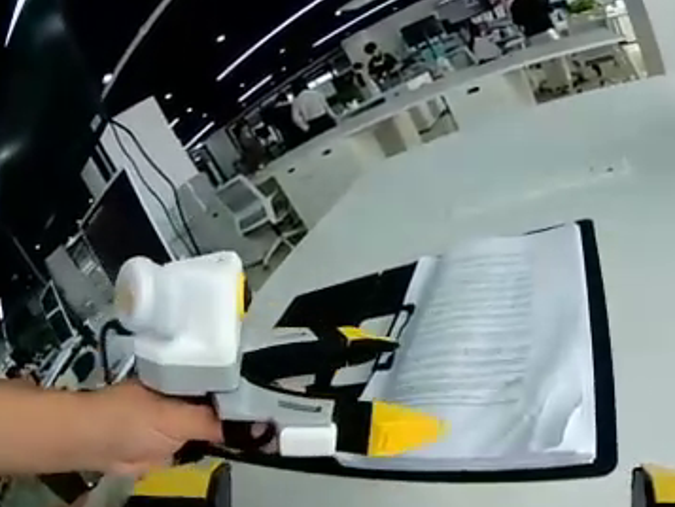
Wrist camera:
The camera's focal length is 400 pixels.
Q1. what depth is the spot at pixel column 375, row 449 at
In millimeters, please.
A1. The camera is 205 mm from the spot at pixel column 375, row 449.

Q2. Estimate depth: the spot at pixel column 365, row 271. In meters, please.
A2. Roughly 0.627 m from the viewpoint.

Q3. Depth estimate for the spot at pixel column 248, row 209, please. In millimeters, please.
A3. The camera is 3490 mm from the spot at pixel column 248, row 209.

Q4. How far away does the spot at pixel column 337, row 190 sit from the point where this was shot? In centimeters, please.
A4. Maybe 293.3 cm.

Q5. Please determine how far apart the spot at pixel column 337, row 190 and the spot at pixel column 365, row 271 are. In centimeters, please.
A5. It comes to 235.9 cm.

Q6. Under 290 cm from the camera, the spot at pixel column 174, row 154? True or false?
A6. False.

